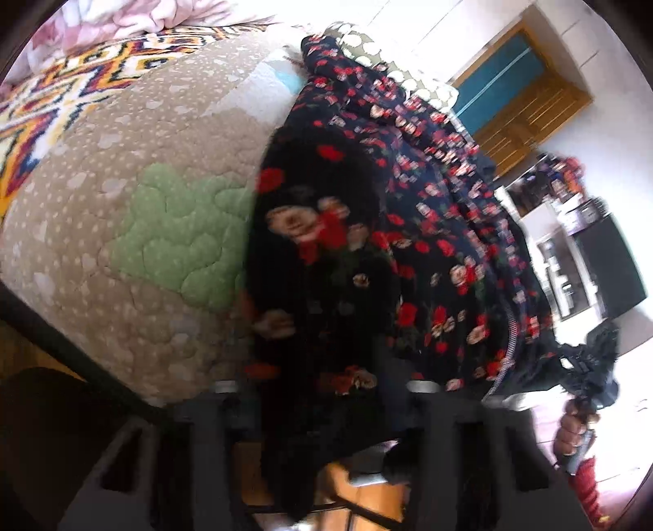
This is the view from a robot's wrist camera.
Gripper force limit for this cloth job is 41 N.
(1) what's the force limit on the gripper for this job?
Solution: 41 N
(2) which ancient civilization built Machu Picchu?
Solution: The Inca built Machu Picchu in the 15th century.
(3) Who's closer to the camera, the spot at pixel (427, 280) or the spot at pixel (122, 169)?
Solution: the spot at pixel (122, 169)
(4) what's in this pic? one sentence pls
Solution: A wrist-camera view of a bed with a quilted cover and a dark floral cloth draped over it, with a person's hand holding a black device at the right.
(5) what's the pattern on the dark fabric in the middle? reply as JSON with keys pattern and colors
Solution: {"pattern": "floral", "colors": ["black", "red", "cream"]}
(6) How much distance separates the camera from the quilted bedspread @ (123, 253)?
Solution: 8.0 centimetres
(7) Compute the norm of the vector from the quilted bedspread @ (123, 253) to the spot at pixel (226, 398).
Solution: 7.2 centimetres
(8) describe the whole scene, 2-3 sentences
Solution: The view is tilted and wide-angle, showing a bedroom with a quilted bed and a dark flowery cloth hanging over its edge near the gripper. A hand in a red sleeve grips a black device on the right. A wooden door and some dark items against a white wall are in the background.
(9) The spot at pixel (181, 302) — depth?
Solution: 9.1 centimetres
